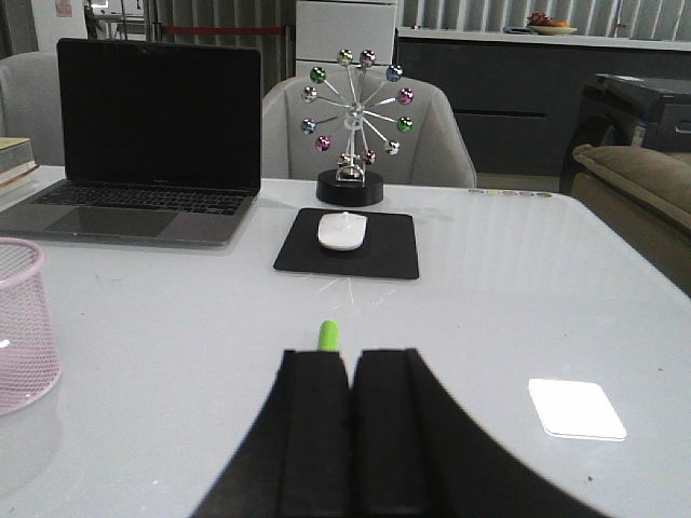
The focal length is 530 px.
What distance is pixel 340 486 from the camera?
77 millimetres

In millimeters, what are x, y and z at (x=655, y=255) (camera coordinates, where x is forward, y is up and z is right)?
(1234, -20, 721)

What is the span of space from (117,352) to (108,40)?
1.758ft

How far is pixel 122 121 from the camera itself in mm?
803

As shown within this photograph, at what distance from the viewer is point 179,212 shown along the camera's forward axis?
0.718m

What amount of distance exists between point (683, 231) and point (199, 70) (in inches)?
40.72

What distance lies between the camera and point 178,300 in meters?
0.523

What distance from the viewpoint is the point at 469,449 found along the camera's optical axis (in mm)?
81

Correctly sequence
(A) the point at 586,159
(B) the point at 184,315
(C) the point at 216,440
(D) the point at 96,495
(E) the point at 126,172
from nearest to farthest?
(D) the point at 96,495
(C) the point at 216,440
(B) the point at 184,315
(E) the point at 126,172
(A) the point at 586,159

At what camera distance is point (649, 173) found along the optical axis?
136.6 centimetres

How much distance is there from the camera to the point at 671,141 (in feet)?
5.500

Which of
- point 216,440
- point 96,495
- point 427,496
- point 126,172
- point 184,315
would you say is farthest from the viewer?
point 126,172

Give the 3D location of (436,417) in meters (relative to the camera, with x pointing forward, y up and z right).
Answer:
(0.090, -0.029, 0.016)

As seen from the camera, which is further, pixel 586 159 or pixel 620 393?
pixel 586 159

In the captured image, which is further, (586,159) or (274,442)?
(586,159)

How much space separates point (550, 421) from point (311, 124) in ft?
1.801

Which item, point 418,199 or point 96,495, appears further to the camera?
point 418,199

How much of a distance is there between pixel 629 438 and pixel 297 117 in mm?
824

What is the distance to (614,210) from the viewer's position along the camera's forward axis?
4.689 feet

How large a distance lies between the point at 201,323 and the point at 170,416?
12.2cm

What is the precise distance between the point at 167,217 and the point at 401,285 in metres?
0.326

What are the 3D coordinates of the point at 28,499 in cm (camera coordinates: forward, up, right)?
(30.9, -14.6, -18.1)

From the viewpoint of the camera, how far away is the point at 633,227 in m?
1.340
